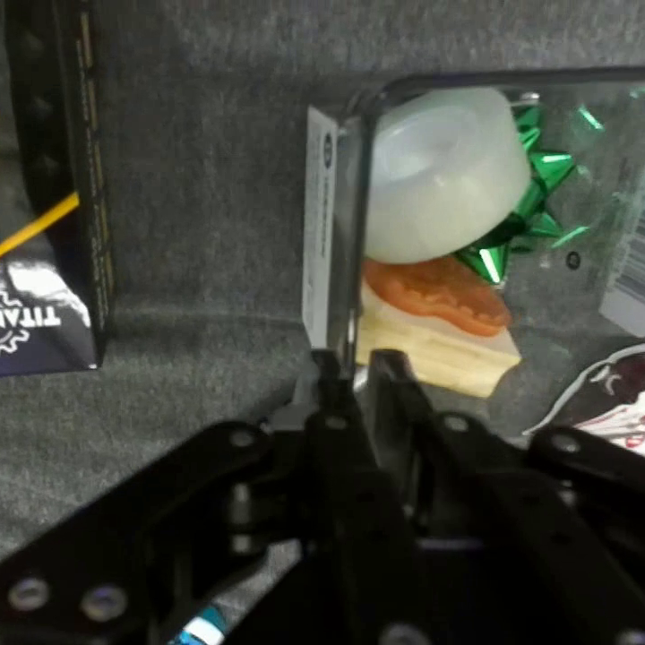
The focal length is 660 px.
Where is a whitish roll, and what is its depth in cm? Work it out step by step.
Position in the image: (451, 162)
Opposite edges: (448, 90), (448, 253)
Apparent size = 253 - 90 = 163 px
Real size: about 4.8 cm
Distance = focal length * real size / apparent size = 660 * 4.8 / 163 = 19.4 cm
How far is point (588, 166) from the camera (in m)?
0.238
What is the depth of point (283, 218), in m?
0.234
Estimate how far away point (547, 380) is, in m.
0.276
